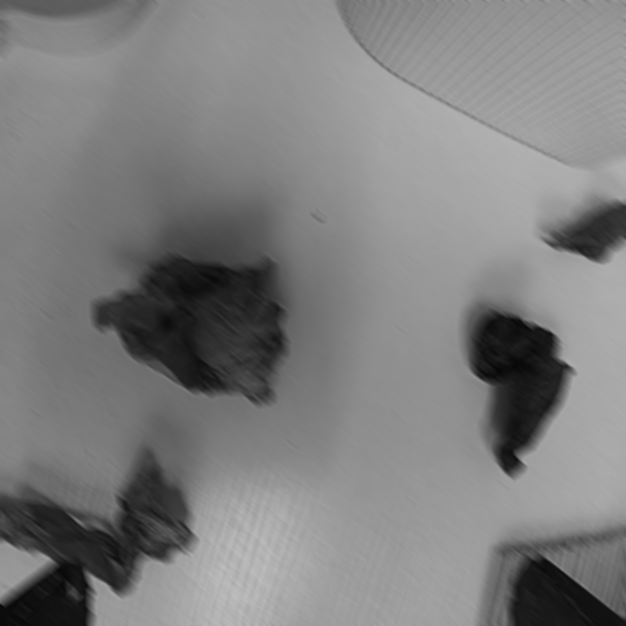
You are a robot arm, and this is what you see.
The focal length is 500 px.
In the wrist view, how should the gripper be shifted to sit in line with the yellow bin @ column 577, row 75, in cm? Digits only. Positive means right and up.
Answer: 11.5, 11.8
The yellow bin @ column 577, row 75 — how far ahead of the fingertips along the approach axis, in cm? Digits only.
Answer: 13.4
